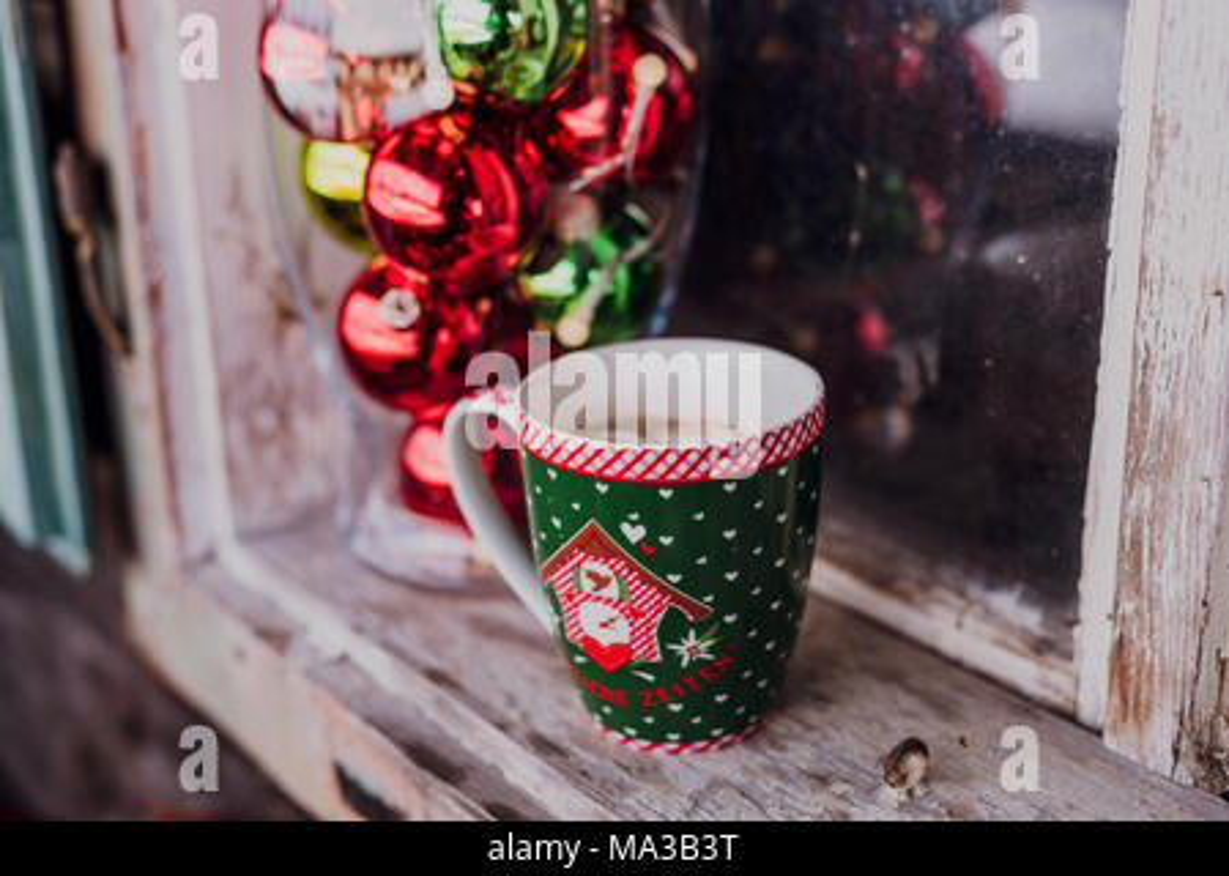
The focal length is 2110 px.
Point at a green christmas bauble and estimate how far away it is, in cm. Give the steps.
Position in the image: (595, 277)
Edge pixels: (540, 324), (650, 228)
Apparent size = √((650 - 540)² + (324 - 228)²) = 146 px
True size ≈ 4.6 cm
Depth = focal length · true size / apparent size = 2110 · 4.6 / 146 = 66.5 cm
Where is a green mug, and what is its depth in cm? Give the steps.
Position in the image: (658, 526)
Edge pixels: (625, 346), (702, 751)
Apparent size = √((702 - 625)² + (751 - 346)²) = 412 px
True size ≈ 11.5 cm
Depth = focal length · true size / apparent size = 2110 · 11.5 / 412 = 58.9 cm
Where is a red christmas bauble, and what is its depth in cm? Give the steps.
Position in the image: (422, 338)
Edge pixels: (338, 335), (524, 338)
Apparent size = √((524 - 338)² + (338 - 335)²) = 186 px
True size ≈ 5.8 cm
Depth = focal length · true size / apparent size = 2110 · 5.8 / 186 = 65.8 cm
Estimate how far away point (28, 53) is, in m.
0.740
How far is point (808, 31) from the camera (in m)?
0.674
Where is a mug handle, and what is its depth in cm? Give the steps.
Position in the image: (491, 507)
Edge pixels: (458, 403), (548, 630)
Apparent size = √((548 - 458)² + (630 - 403)²) = 244 px
True size ≈ 7.3 cm
Depth = focal length · true size / apparent size = 2110 · 7.3 / 244 = 63.1 cm
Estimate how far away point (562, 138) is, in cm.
63.6
